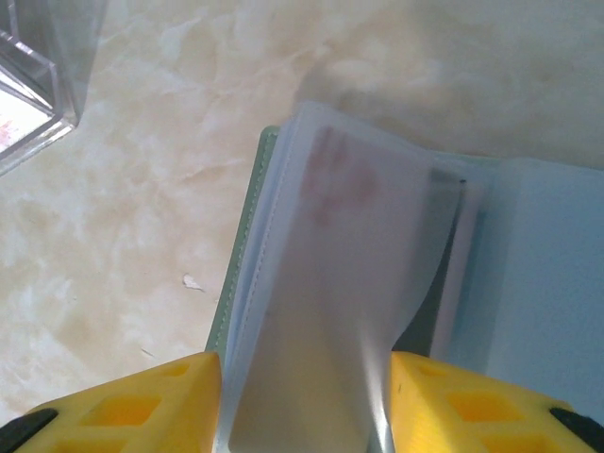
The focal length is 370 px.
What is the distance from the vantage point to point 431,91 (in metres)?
0.124

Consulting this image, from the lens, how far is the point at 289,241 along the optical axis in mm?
96

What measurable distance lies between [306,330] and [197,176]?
0.092 metres

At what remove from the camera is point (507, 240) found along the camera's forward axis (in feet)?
0.363

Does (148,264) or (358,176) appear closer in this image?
(358,176)

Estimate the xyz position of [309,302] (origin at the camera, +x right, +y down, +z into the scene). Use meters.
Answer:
(0.002, 0.019, 0.096)

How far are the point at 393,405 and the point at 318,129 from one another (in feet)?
0.230

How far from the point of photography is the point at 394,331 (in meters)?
0.098

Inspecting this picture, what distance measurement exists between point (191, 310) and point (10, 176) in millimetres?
136

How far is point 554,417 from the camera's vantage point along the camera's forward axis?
61 mm

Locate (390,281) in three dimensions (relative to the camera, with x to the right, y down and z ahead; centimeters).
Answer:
(2.3, 1.3, 9.6)

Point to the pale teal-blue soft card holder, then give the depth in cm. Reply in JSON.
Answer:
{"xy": [538, 284], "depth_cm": 10.6}

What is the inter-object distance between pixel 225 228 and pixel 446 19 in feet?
0.363

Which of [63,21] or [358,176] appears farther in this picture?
[63,21]

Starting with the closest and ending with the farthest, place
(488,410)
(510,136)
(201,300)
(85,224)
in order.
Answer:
(488,410)
(510,136)
(201,300)
(85,224)

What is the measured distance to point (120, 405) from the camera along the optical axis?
0.231 feet

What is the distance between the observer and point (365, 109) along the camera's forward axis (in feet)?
0.434

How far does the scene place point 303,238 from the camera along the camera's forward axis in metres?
0.095
